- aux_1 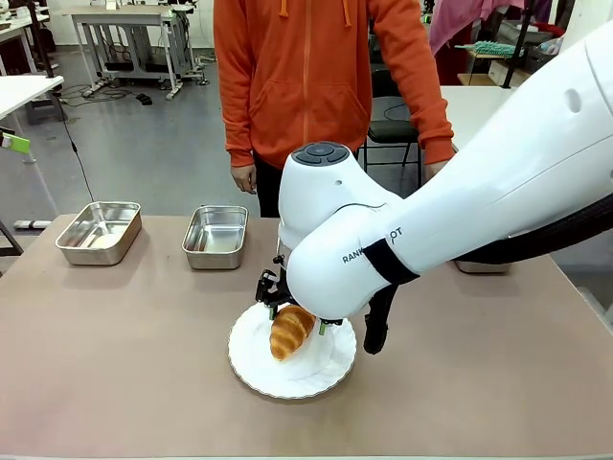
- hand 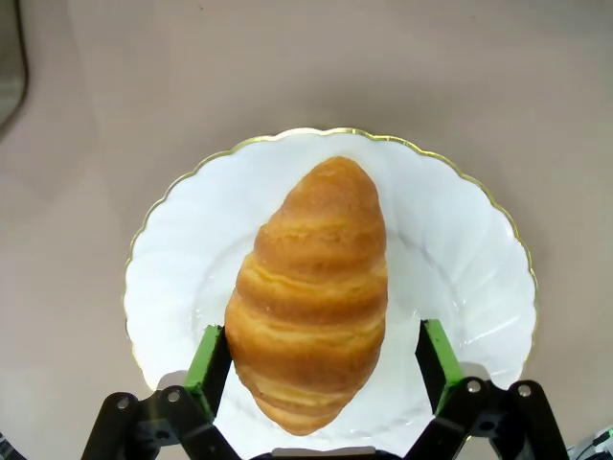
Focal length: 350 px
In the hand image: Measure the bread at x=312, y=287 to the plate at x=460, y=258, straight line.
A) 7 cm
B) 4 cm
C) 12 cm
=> A) 7 cm
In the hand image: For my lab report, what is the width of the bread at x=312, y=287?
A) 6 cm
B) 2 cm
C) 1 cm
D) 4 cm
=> A) 6 cm
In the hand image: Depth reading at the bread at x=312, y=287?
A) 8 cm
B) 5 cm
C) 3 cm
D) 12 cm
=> D) 12 cm
